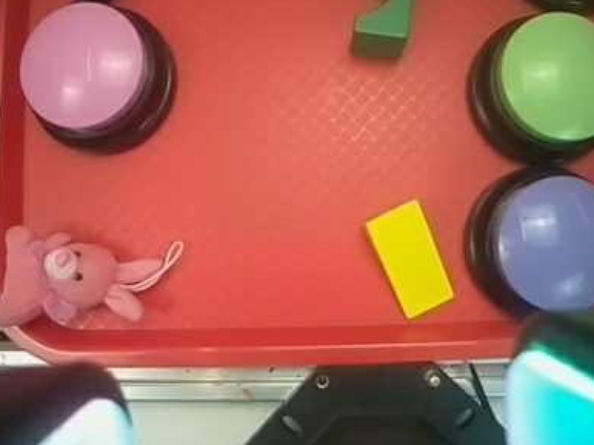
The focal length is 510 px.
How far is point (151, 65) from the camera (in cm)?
27.9
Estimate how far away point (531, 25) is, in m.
0.27
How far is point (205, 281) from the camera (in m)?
0.29
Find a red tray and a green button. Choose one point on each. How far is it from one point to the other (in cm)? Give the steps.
Red tray: at (294, 139), depth ≈ 29.8 cm
Green button: at (563, 70), depth ≈ 26.7 cm
Difference in the image plane ≈ 15.0 cm
Depth difference = 29.8 − 26.7 = 3.1 cm
Distance = √(difference in the image plane² + depth difference²) = √(15.0² + 3.1²) = 15.3 cm
